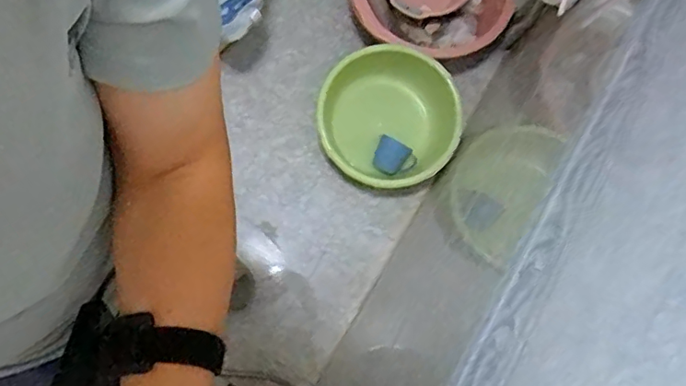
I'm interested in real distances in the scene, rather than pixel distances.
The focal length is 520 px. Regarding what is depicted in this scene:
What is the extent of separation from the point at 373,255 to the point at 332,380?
0.316m

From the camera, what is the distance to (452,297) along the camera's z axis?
127.5cm

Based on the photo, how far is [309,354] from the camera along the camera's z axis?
1253mm

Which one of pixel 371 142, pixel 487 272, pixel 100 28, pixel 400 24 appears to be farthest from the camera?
pixel 400 24

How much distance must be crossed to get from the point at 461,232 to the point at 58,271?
3.681ft

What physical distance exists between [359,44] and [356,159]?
0.404 m

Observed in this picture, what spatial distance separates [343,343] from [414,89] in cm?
71.2

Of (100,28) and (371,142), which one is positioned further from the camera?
(371,142)

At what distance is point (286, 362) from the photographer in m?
1.251

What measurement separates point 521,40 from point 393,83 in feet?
1.836

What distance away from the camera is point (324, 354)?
1.251 metres

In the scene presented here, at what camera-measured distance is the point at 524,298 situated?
0.450 metres

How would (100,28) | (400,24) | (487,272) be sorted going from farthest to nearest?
(400,24), (487,272), (100,28)

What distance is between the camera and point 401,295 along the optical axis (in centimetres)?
129.3

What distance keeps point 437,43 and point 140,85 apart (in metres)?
1.520

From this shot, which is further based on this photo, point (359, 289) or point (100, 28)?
point (359, 289)

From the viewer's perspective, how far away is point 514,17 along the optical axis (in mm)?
1775

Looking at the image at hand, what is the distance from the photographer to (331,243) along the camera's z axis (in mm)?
1352

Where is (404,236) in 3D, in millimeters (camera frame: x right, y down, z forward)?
(156, 110, 1355)

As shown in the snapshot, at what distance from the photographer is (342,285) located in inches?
51.84

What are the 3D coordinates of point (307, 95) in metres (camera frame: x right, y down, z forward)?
(-0.104, -0.280, 1.479)

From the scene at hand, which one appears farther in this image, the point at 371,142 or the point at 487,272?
the point at 371,142

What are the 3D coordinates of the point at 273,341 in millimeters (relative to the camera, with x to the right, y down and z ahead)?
(-172, 361, 1271)
